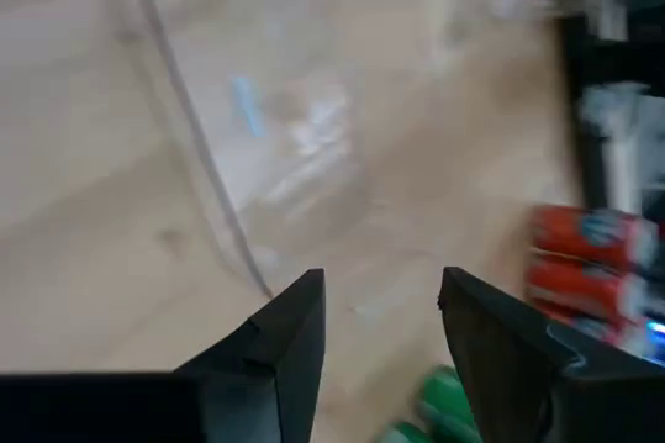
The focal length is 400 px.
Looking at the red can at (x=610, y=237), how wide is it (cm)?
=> around 6.1 cm
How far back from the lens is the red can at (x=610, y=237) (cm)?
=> around 46.1 cm
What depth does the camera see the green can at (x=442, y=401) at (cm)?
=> around 41.3 cm
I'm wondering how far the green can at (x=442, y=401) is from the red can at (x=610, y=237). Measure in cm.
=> around 27.1 cm
